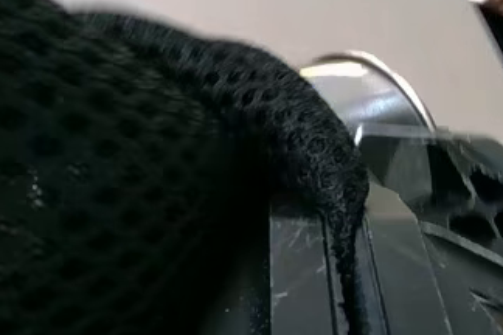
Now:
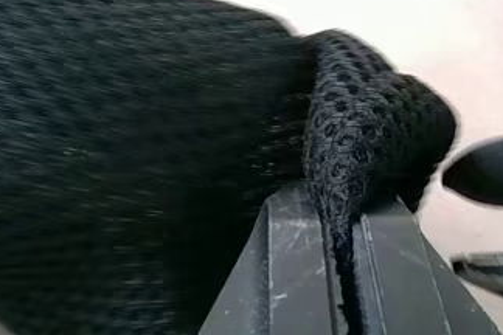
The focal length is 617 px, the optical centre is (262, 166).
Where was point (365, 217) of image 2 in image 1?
on the gripper
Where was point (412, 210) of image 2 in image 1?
on the gripper
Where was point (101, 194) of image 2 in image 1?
moved
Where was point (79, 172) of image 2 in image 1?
moved
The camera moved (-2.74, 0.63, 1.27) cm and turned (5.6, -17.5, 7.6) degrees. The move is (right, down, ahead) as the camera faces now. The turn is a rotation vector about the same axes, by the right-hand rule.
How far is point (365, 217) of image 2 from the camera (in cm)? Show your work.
Match in image 1: it moves with the camera, so can't triangulate
Estimated depth ≈ 7.5 cm
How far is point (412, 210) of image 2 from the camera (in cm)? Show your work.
Match in image 1: it moves with the camera, so can't triangulate
Estimated depth ≈ 9.6 cm
